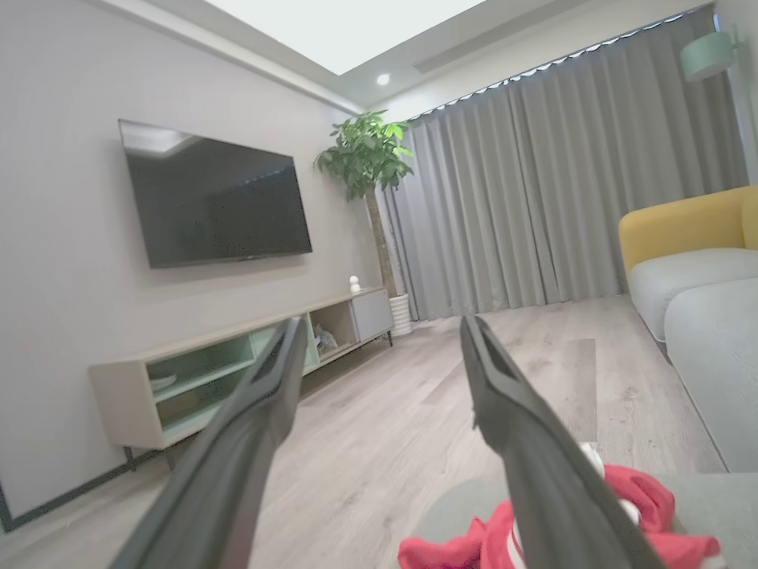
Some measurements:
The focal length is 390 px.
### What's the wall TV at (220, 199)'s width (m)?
roughly 0.720 m

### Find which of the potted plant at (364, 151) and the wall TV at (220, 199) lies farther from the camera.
the potted plant

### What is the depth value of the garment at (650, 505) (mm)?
316 mm.

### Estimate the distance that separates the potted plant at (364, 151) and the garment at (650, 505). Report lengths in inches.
The distance is about 123.8 in.

